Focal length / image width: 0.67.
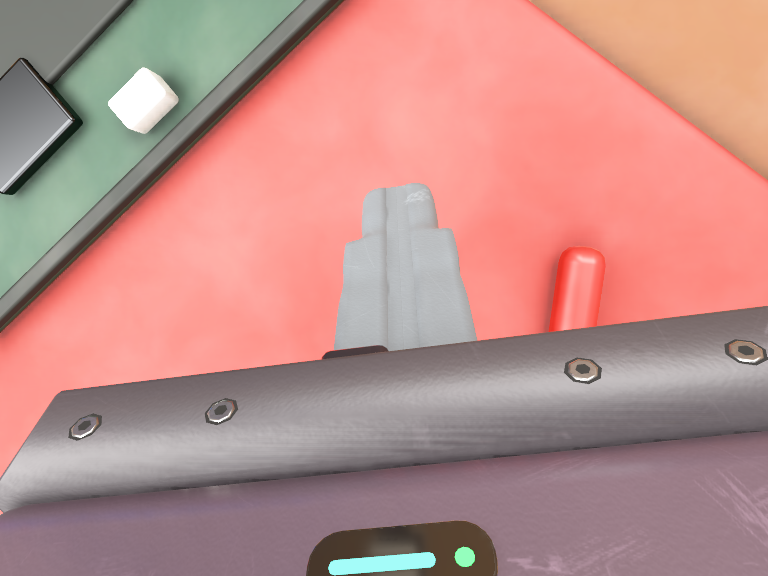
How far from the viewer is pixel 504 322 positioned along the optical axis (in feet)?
0.768

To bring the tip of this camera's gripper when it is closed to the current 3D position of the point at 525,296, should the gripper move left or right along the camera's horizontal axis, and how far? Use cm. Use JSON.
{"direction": "right", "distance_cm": 5.8}

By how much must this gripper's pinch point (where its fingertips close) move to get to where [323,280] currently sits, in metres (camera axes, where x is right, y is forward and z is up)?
(-0.033, 0.079, -0.019)

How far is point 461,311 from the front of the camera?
0.104 meters

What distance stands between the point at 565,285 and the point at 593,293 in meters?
0.011

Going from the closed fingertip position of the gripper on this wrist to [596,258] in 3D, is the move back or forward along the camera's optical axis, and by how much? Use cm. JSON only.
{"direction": "forward", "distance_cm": 4.9}

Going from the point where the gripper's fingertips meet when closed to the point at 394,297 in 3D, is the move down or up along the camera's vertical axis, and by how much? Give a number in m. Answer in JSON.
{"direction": "down", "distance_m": 0.025}

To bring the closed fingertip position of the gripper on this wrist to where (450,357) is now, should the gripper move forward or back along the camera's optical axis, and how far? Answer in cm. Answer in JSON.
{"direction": "back", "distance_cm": 8.6}

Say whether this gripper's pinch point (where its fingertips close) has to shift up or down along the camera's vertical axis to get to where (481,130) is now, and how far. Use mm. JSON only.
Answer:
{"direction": "up", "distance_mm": 46}

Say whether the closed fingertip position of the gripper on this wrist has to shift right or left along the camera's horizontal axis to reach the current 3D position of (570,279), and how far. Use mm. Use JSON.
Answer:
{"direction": "right", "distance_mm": 71}

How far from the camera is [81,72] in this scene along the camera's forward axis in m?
0.233

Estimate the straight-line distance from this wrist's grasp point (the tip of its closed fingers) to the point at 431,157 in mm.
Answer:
78

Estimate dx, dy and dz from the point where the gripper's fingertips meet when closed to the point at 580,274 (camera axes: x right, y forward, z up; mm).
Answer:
(74, 49, -17)

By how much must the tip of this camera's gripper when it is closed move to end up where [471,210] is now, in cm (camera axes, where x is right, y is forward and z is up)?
(3.3, 6.9, 1.1)

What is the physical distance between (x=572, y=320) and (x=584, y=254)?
0.027 metres

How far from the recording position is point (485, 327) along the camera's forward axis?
0.235 metres

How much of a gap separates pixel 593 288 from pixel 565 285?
1.1 cm

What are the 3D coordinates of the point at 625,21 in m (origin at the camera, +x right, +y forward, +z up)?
(0.106, 0.230, 0.117)

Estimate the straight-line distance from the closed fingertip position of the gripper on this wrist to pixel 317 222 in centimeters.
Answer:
8.4

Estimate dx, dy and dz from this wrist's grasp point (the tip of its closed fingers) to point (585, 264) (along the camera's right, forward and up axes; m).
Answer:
(0.076, 0.048, -0.013)
